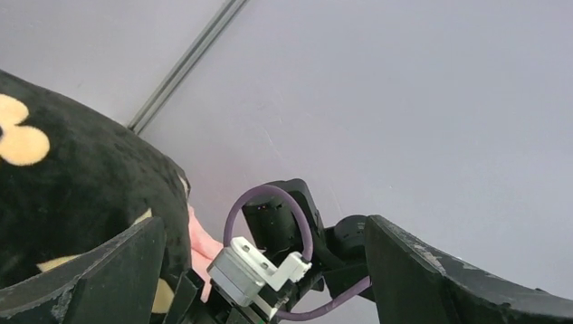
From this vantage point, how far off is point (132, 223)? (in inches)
17.4 in.

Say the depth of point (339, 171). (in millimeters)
818 mm.

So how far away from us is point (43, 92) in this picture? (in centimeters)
45.7 cm.

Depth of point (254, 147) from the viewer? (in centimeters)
88.8 cm.

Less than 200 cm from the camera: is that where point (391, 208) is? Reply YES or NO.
YES.

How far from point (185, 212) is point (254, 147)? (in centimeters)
35.6 cm.

